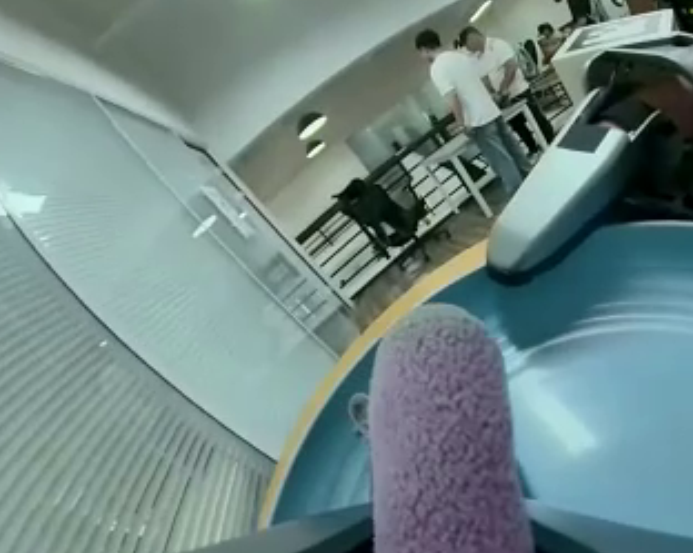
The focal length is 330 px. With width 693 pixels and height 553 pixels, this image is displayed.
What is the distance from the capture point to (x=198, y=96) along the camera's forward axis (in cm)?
358.1

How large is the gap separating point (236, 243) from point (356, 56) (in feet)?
9.274

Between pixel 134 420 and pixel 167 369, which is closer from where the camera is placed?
pixel 134 420

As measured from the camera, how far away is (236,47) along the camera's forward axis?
11.390 ft

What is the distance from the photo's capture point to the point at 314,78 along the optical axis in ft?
12.024

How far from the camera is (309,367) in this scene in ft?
5.140

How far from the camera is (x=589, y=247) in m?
0.116

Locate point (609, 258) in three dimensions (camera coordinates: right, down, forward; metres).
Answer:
(0.106, -0.011, 0.111)

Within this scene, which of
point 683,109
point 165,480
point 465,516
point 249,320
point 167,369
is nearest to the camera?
point 465,516

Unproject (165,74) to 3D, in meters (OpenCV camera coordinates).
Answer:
(-2.033, -2.196, 3.432)

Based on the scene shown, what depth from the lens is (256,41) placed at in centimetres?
347.3

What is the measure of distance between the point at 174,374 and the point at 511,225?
2.885 feet

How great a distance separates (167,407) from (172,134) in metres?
2.688

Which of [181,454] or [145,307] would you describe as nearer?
[181,454]

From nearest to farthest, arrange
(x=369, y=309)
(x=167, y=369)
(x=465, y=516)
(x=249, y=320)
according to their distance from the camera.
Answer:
(x=465, y=516), (x=167, y=369), (x=249, y=320), (x=369, y=309)

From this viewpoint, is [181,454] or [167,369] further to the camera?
[167,369]

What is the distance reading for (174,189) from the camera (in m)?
1.814

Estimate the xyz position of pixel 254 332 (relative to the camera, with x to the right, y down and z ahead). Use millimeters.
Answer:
(-379, 218, 1382)

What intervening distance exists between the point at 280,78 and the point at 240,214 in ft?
6.215

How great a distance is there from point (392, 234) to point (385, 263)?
87.3 cm

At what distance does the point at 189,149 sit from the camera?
9.585 feet

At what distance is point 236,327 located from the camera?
1285 millimetres

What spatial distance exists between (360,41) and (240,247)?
2971mm
